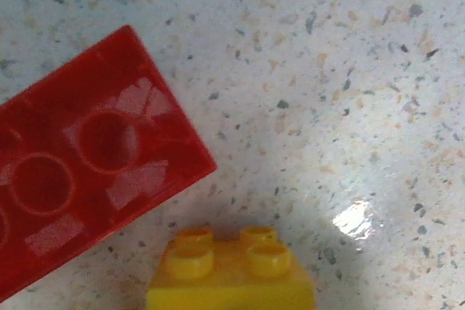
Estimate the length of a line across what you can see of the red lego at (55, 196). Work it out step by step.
True span ≈ 3.2 cm
Opposite edges: (0, 107), (87, 248)
Apparent span = √((87 - 0)² + (248 - 107)²) = 166 px
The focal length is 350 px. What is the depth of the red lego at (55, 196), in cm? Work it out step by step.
Distance from the camera = focal length × true span / apparent span = 350 × 3.2 / 166 = 6.7 cm
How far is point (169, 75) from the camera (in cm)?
8.6
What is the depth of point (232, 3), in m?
0.08
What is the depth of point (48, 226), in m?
0.07
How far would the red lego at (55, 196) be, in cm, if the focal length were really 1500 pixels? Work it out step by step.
Distance from the camera = focal length × true span / apparent span = 1500 × 3.2 / 166 = 28.9 cm
